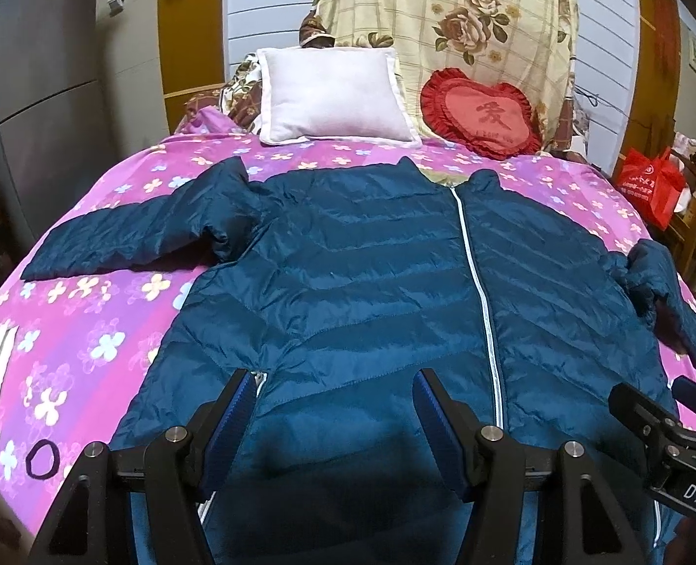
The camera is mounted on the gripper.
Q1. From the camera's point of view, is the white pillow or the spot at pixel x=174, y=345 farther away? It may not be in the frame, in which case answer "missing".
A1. the white pillow

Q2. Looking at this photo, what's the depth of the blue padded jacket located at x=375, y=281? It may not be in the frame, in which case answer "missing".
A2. 27.8 centimetres

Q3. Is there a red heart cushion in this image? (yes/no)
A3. yes

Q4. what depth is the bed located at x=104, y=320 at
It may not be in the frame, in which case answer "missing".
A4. 24.3 centimetres

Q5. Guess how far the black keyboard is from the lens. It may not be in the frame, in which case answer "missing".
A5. missing

